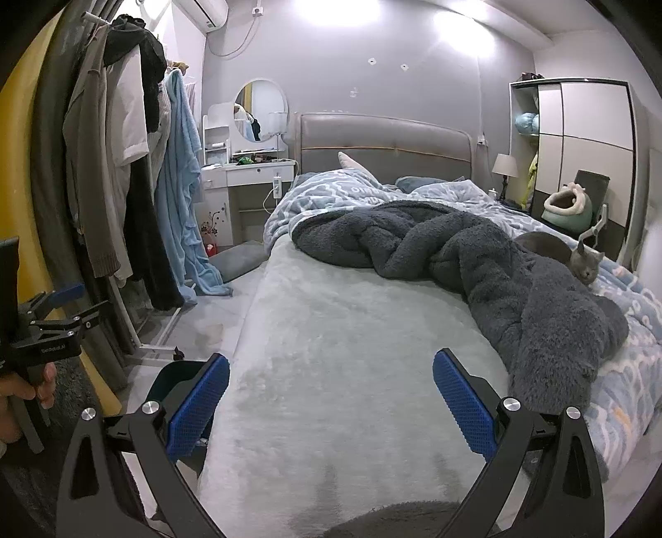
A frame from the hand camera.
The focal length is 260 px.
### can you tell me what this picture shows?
a bedroom with a messy bed covered in blankets, a clothes rack on the left, a white vanity with a round mirror, a wardrobe on the right, and a grey cat on the bed, with gripper jaws in the foreground.

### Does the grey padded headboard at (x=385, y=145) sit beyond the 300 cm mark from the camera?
No

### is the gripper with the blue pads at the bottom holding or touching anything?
no, it's open and empty

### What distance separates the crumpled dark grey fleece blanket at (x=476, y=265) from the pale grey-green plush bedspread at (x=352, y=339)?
26.1 cm

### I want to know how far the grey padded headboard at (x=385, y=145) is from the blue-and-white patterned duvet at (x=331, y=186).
93.0 cm

